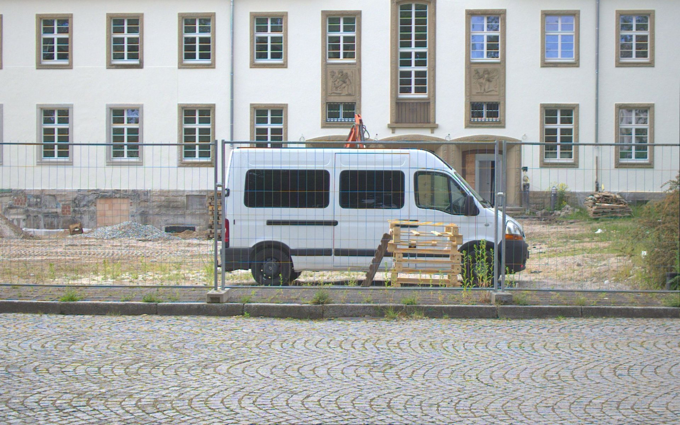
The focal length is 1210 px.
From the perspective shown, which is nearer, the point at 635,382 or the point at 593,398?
the point at 593,398

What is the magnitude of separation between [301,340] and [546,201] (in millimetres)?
37841

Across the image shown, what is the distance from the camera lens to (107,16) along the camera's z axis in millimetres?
49931

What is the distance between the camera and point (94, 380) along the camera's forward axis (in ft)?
30.8

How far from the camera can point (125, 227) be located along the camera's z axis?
4160 cm

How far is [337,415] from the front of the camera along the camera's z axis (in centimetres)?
787

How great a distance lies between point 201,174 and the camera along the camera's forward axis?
163 feet

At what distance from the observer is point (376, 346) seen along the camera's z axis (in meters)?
11.2

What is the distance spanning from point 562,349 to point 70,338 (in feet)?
15.5

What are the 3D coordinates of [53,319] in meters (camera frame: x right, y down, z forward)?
(-3.28, 1.27, 13.99)

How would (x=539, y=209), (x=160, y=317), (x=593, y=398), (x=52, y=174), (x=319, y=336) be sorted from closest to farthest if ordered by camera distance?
(x=593, y=398) < (x=319, y=336) < (x=160, y=317) < (x=539, y=209) < (x=52, y=174)

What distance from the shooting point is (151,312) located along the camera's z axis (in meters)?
15.0

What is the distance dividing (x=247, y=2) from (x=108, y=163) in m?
8.74

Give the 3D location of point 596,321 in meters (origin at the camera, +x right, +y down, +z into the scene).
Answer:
(3.07, 1.34, 14.36)

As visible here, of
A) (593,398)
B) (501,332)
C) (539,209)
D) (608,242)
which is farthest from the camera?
(539,209)

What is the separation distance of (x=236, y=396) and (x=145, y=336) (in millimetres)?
3865

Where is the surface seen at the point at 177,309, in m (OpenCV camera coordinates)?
(-1.98, 1.24, 15.00)

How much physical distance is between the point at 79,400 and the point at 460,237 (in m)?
9.69

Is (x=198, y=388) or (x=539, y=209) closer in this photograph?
(x=198, y=388)

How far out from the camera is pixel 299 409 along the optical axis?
812cm

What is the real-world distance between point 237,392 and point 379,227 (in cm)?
1215

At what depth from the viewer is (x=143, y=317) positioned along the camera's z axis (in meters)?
14.9

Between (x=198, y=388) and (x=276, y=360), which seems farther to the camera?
(x=276, y=360)
